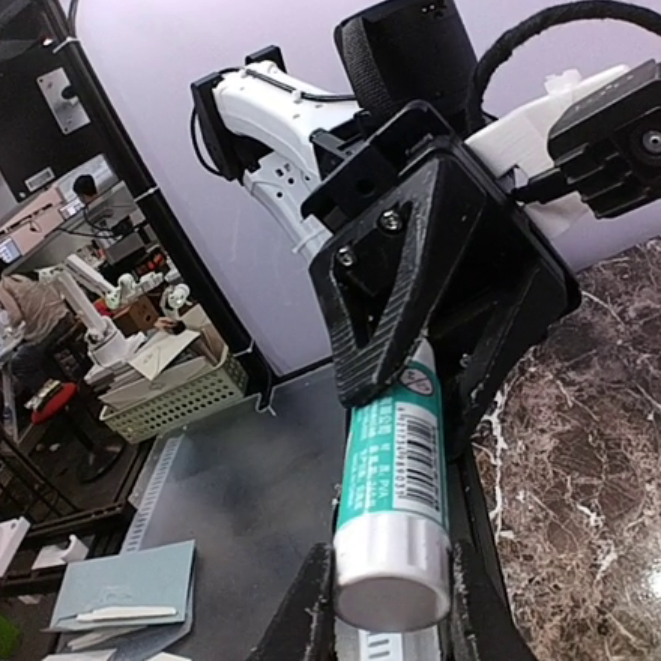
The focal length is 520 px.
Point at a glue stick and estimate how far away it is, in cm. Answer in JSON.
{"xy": [391, 541], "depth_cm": 8.5}
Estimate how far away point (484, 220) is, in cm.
16.4
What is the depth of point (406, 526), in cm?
8.9
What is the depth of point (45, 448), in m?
3.169
